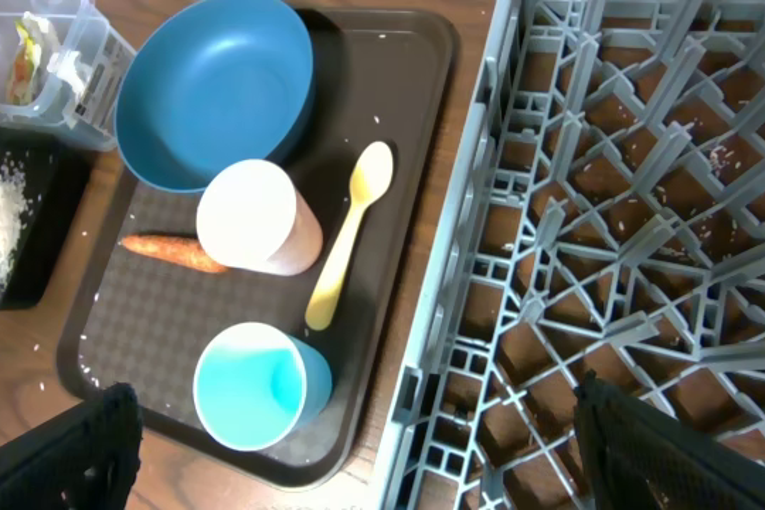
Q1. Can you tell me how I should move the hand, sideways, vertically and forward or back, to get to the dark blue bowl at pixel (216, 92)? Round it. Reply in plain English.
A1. I can touch the dark blue bowl at pixel (216, 92) with my fingertips by moving 14 centimetres left, 3 centimetres up and 41 centimetres forward.

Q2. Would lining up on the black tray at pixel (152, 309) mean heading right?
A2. no

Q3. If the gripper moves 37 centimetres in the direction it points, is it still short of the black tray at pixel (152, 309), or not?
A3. no

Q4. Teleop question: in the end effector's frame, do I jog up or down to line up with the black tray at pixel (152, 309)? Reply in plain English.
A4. In the tool frame, the vertical direction toward the black tray at pixel (152, 309) is down.

